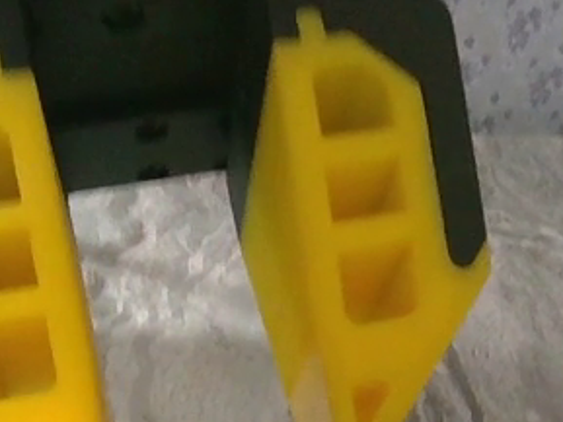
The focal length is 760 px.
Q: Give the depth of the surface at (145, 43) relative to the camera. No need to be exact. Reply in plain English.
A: The depth of the surface at (145, 43) is 13 cm.
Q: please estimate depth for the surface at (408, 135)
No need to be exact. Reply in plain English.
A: The camera depth at the surface at (408, 135) is 10 cm.
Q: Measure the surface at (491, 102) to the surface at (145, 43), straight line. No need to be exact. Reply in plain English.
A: The distance separating the surface at (491, 102) and the surface at (145, 43) is roughly 80 cm.
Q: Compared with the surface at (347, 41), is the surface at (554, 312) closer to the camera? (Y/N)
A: N.
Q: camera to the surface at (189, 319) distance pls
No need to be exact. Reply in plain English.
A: The estimated depth of the surface at (189, 319) from the camera is 53 cm.
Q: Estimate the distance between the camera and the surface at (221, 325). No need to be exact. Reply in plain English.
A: The surface at (221, 325) has a depth from the camera of 53 cm.
